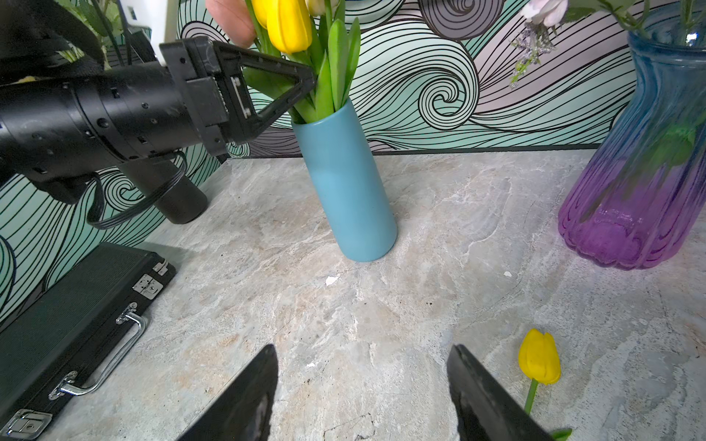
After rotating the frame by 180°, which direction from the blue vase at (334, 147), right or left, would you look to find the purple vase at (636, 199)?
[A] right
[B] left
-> [B]
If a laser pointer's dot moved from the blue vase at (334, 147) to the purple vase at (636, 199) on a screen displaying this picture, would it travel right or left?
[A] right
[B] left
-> [A]
